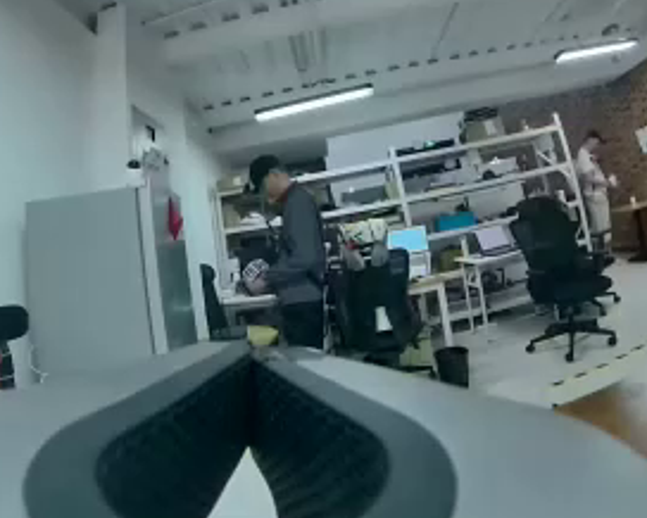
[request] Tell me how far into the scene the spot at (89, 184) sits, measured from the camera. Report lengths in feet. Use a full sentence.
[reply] The camera sees the spot at (89, 184) at a depth of 5.6 feet.
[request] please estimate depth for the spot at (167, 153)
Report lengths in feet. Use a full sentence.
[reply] In camera coordinates, the spot at (167, 153) has a depth of 7.6 feet.
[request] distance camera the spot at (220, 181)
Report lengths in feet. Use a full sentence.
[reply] Along the camera's viewing axis, the spot at (220, 181) is 12.7 feet out.
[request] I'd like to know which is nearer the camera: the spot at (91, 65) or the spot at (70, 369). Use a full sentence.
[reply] The nearer to the camera, of the spot at (91, 65) and the spot at (70, 369), is the spot at (70, 369).
